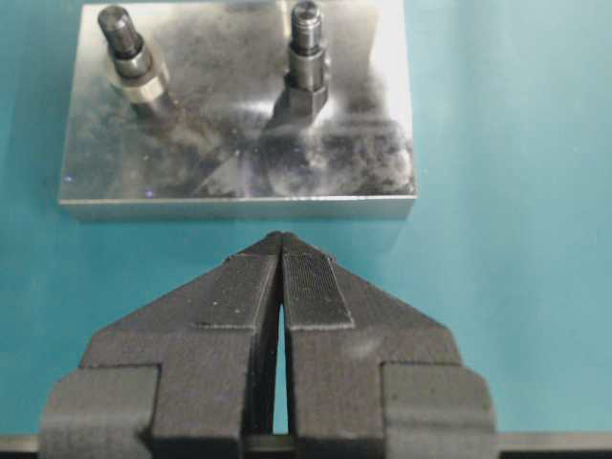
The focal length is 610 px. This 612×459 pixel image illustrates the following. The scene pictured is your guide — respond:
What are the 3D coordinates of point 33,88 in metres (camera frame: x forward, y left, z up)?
(0.295, 0.127, 0.067)

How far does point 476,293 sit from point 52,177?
0.644 feet

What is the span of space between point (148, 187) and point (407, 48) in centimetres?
14.3

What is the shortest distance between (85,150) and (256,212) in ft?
0.25

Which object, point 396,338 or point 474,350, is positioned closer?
point 396,338

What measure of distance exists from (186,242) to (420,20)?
0.16 meters

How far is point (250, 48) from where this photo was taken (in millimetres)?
273

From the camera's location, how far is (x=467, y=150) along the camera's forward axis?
0.28m

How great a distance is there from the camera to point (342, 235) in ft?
0.87

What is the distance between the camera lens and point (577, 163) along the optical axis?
27.4 cm

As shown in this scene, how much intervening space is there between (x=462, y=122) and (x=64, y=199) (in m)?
0.18

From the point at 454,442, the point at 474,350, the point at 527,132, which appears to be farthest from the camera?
the point at 527,132

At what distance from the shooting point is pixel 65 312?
0.26 m

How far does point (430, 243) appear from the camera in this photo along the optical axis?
264mm

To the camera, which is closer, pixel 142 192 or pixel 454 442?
pixel 454 442

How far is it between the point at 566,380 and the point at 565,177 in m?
0.09

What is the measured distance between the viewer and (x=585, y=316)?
9.91 inches

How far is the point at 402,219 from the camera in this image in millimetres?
267

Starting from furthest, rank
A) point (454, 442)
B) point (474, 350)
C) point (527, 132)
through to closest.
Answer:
point (527, 132) → point (474, 350) → point (454, 442)

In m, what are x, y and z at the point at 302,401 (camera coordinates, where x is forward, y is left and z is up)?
(0.074, -0.001, -0.021)

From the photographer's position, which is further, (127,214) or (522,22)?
(522,22)

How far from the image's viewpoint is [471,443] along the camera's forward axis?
7.0 centimetres

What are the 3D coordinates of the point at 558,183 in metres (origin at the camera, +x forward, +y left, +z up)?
(0.271, -0.118, 0.019)
